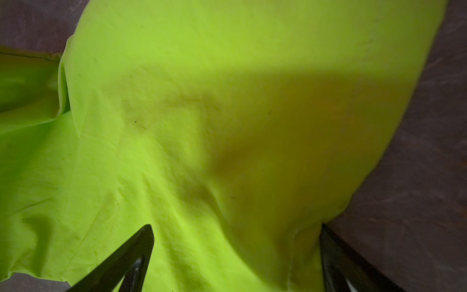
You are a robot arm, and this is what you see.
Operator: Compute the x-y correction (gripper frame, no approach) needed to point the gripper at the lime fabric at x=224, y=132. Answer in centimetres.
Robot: left: 0.3 centimetres, up: 4.5 centimetres
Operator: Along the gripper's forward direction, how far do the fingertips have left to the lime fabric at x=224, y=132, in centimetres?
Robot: around 3.6 centimetres
